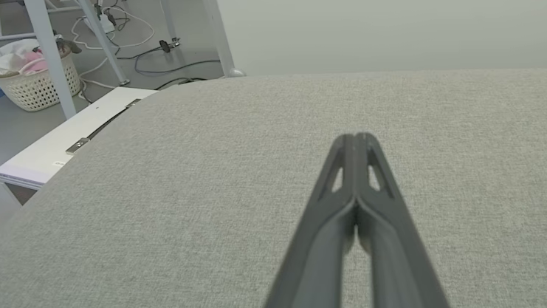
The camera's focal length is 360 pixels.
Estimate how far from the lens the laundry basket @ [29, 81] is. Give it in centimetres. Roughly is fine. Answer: Approximately 128 centimetres.
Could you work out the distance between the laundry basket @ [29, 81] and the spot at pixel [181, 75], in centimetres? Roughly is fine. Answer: Approximately 46 centimetres.
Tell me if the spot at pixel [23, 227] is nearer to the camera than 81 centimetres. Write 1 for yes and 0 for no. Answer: 1
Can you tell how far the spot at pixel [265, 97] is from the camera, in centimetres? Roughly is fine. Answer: Approximately 44 centimetres.
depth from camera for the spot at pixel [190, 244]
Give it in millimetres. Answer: Approximately 290 millimetres.
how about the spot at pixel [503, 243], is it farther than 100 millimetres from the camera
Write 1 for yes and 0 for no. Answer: 1
